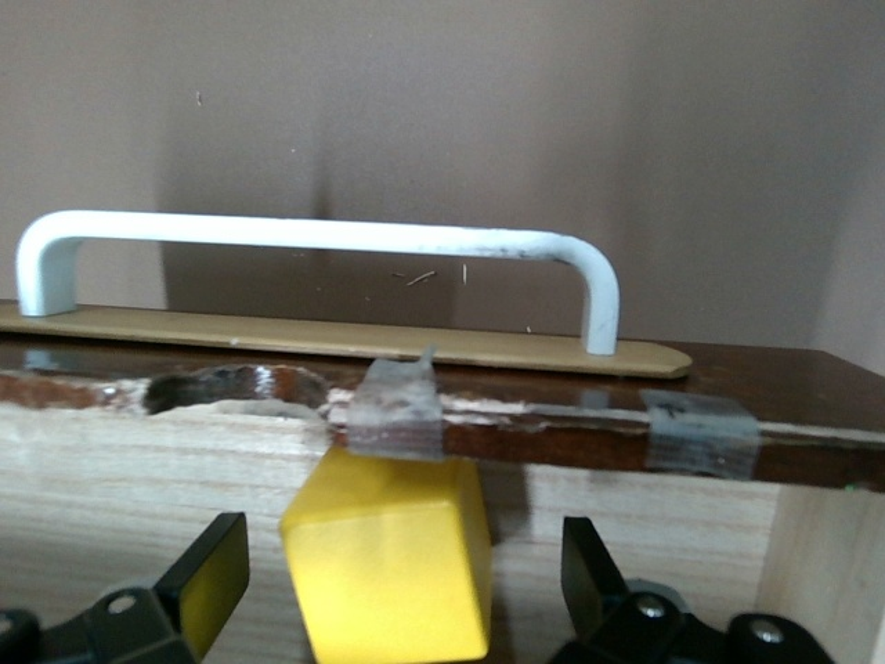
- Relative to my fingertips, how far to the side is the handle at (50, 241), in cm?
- Best guess: 10.0 cm to the left.
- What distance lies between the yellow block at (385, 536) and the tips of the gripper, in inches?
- Distance is 1.0 in.
